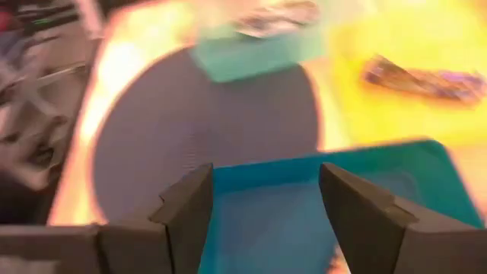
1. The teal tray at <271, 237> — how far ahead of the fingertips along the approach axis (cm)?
Approx. 12.9 centimetres
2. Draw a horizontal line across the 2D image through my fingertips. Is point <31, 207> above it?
No
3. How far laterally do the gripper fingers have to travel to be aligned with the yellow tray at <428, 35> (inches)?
Right 10.6 inches
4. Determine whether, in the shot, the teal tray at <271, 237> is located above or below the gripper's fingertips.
Below
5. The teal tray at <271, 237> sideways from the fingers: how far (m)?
Right 0.022 metres
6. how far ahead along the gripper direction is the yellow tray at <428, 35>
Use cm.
Approx. 30.1 centimetres
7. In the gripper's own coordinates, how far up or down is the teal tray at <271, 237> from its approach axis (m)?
Down 0.156 metres
